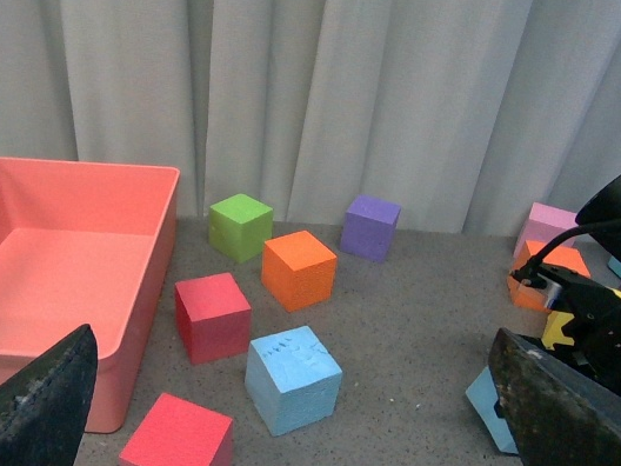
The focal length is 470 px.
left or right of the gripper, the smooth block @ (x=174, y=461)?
Left.

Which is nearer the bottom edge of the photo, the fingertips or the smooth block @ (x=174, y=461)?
The smooth block @ (x=174, y=461).

